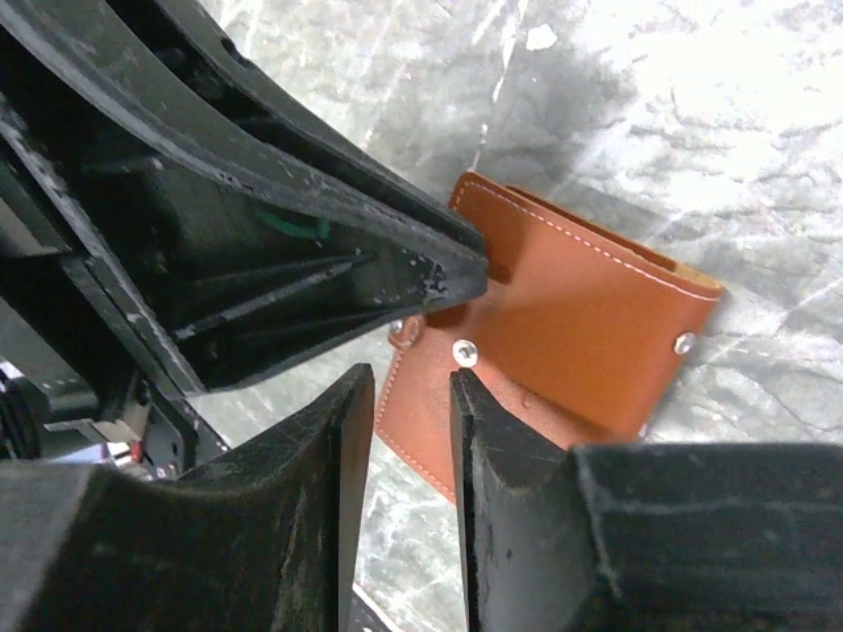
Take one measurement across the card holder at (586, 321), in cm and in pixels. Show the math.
Real size: about 7.2 cm
Opposite edges: (427, 316), (645, 418)
Size in pixels = sqrt((645 - 427)^2 + (418 - 316)^2) = 241 px
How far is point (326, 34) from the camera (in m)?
0.198
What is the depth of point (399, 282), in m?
0.135
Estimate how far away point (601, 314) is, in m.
0.136
